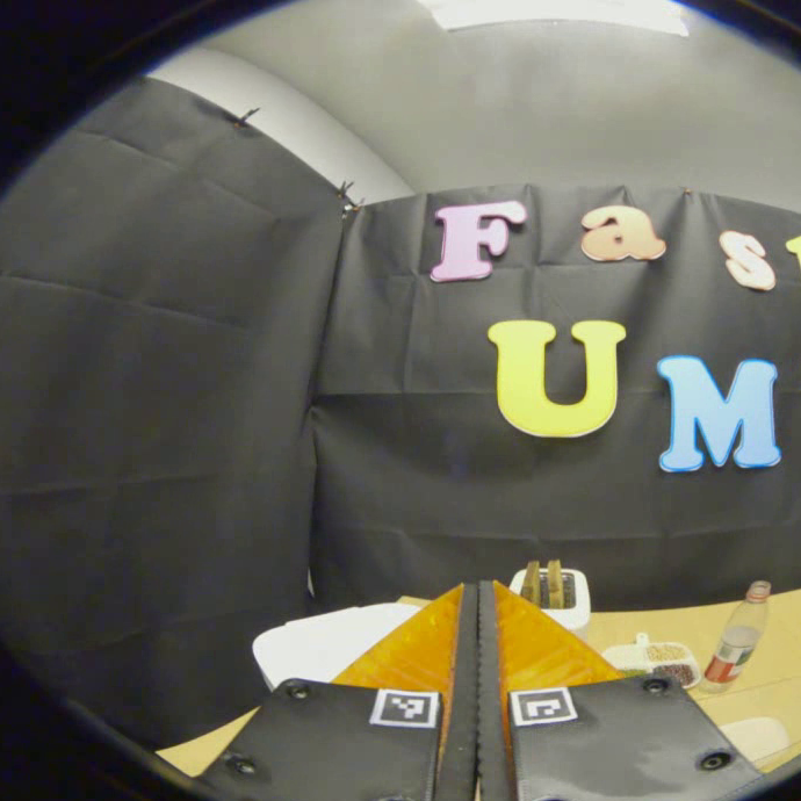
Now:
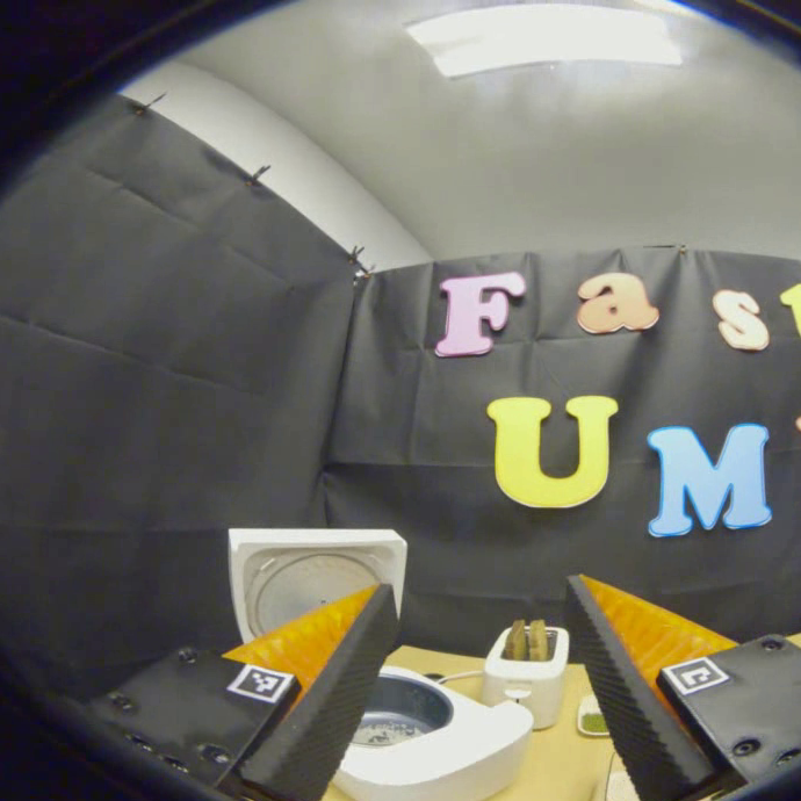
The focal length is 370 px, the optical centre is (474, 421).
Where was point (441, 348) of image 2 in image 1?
[437, 273]
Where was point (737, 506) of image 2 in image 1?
[748, 444]
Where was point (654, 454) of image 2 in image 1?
[663, 383]
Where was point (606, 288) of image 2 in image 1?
[611, 219]
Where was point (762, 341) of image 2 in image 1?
[768, 282]
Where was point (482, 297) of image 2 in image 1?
[480, 224]
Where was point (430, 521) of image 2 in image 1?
[426, 455]
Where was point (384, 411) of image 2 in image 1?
[376, 341]
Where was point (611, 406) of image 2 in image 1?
[618, 332]
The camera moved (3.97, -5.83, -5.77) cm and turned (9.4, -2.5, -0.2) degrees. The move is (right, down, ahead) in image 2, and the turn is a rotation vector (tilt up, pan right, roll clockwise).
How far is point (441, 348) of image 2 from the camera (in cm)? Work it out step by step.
In image 1: (437, 273)
Lens distortion: too large to triangulate
Estimated depth ~ 116.8 cm
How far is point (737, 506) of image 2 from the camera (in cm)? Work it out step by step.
In image 1: (748, 444)
Lens distortion: too large to triangulate
Estimated depth ~ 73.5 cm
